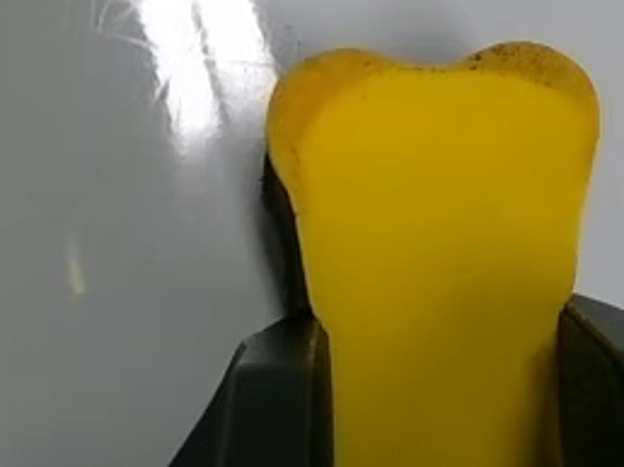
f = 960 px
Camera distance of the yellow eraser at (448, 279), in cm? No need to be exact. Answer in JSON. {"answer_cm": 9}
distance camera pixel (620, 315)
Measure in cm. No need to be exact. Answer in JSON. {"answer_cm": 9}
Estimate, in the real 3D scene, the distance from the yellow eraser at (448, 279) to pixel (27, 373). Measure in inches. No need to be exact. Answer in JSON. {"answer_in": 2}
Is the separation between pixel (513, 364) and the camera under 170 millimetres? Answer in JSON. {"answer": true}
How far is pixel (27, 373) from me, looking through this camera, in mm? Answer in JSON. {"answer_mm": 107}
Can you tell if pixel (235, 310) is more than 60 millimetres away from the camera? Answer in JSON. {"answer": true}
